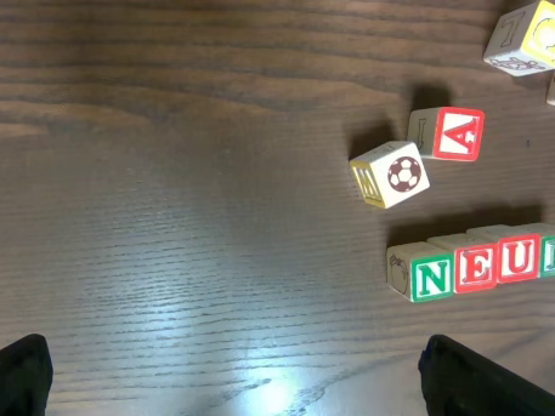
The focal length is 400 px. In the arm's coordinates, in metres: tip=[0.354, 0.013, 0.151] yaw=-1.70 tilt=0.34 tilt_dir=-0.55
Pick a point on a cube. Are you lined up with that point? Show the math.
Cube: at (536, 30)
Where the gripper would land: (194, 235)
Offset right in the picture ≈ 0.196 m
Offset up in the picture ≈ 0.125 m
Picture right, in the arm's axes = (cos(yaw), sin(yaw)) = (cos(-1.70), sin(-1.70)) = (-0.129, -0.992)
Picture up, in the arm's axes = (-sin(yaw), cos(yaw)) = (0.992, -0.129)
Move = offset right × picture right + offset up × picture up = 0.196 × (-0.129, -0.992) + 0.125 × (0.992, -0.129) = (0.099, -0.211) m
Goal = tip + move = (0.354, 0.013) + (0.099, -0.211) = (0.453, -0.198) m
Distance to move = √(0.099² + (-0.211)²) = 0.233 m
Lined up (within 0.02 m)? 0.233 ≥ 0.02, so no
